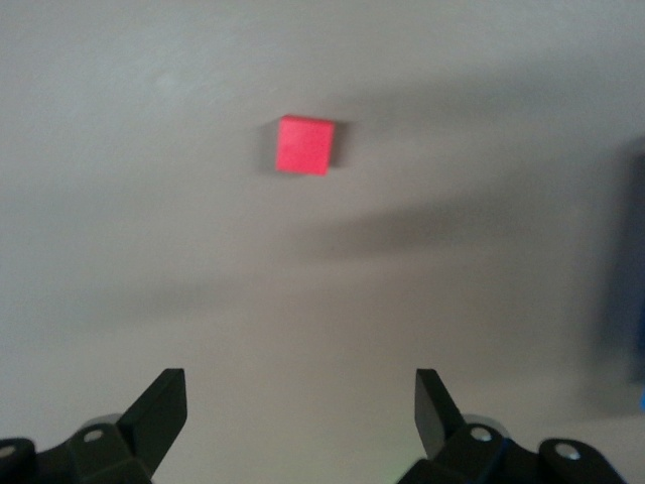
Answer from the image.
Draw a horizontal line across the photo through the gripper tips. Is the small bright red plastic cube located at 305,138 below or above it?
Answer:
above
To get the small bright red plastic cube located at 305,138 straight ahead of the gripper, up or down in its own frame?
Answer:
up
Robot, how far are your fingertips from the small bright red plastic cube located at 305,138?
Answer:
17.3 centimetres
